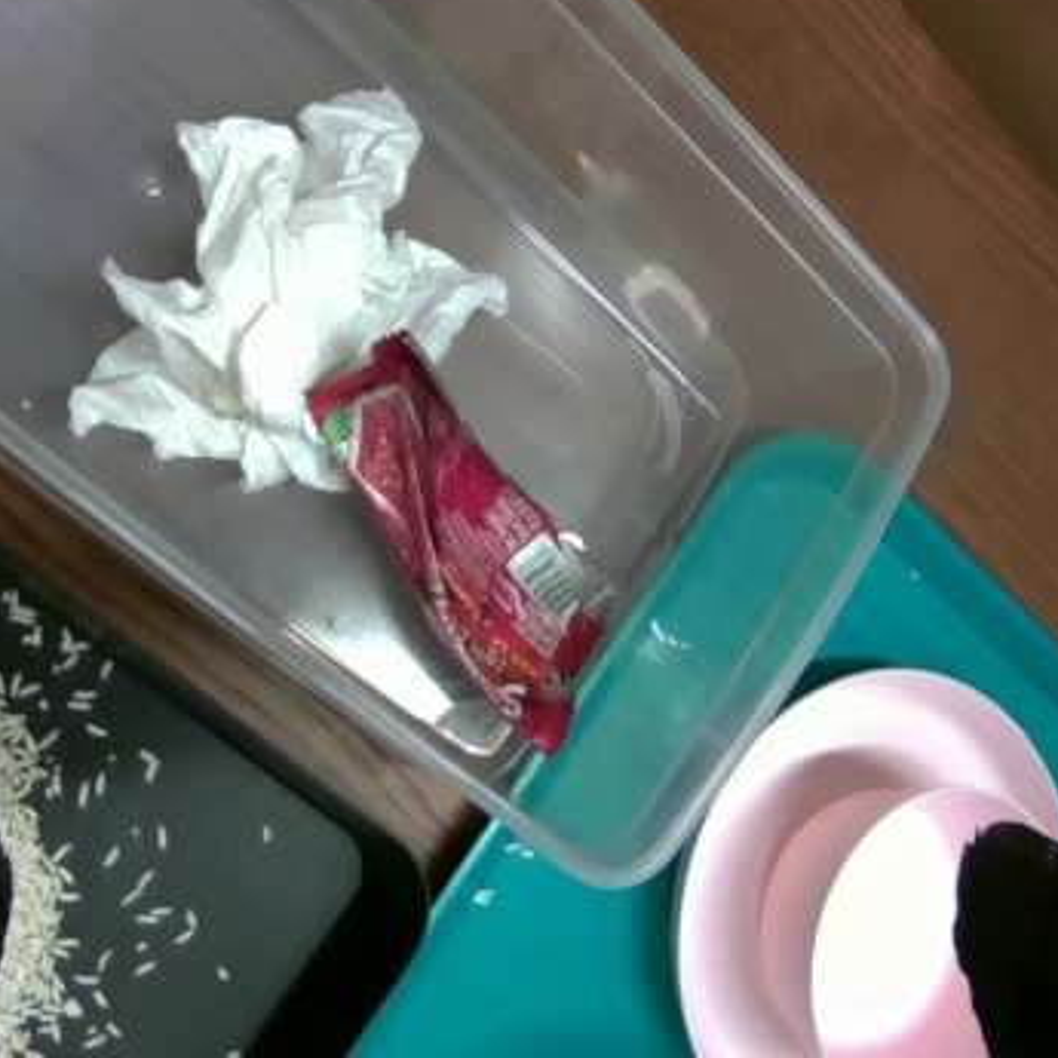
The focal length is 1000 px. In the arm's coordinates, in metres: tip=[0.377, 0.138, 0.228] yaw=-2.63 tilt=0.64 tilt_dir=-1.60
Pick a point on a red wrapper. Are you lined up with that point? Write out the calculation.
Red wrapper: pixel (461, 532)
Going straight down, the gripper lands at: (214, 672)
Offset right in the picture: about 0.068 m
Offset up in the picture: about 0.045 m
Picture right, in the arm's axes = (cos(yaw), sin(yaw)) = (cos(-2.63), sin(-2.63)) = (-0.872, -0.490)
Picture up, in the arm's axes = (-sin(yaw), cos(yaw)) = (0.490, -0.872)
Move = offset right * picture right + offset up * picture up = 0.068 * (-0.872, -0.490) + 0.045 * (0.490, -0.872) = (-0.037, -0.073) m
Target = tip + move = (0.377, 0.138) + (-0.037, -0.073) = (0.340, 0.065) m
Length of the move = sqrt((-0.037)^2 + (-0.073)^2) = 0.082 m
Lined up (within 0.02 m)? 0.082 >= 0.02, so no
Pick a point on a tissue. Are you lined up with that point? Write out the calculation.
Tissue: pixel (271, 305)
Going straight down, the gripper lands at: (214, 672)
Offset right in the picture: about 0.005 m
Offset up in the picture: about 0.104 m
Picture right, in the arm's axes = (cos(yaw), sin(yaw)) = (cos(-2.63), sin(-2.63)) = (-0.872, -0.490)
Picture up, in the arm's axes = (-sin(yaw), cos(yaw)) = (0.490, -0.872)
Move = offset right * picture right + offset up * picture up = 0.005 * (-0.872, -0.490) + 0.104 * (0.490, -0.872) = (0.047, -0.093) m
Target = tip + move = (0.377, 0.138) + (0.047, -0.093) = (0.424, 0.045) m
Length of the move = sqrt(0.047^2 + (-0.093)^2) = 0.104 m
Lined up (within 0.02 m)? 0.104 >= 0.02, so no
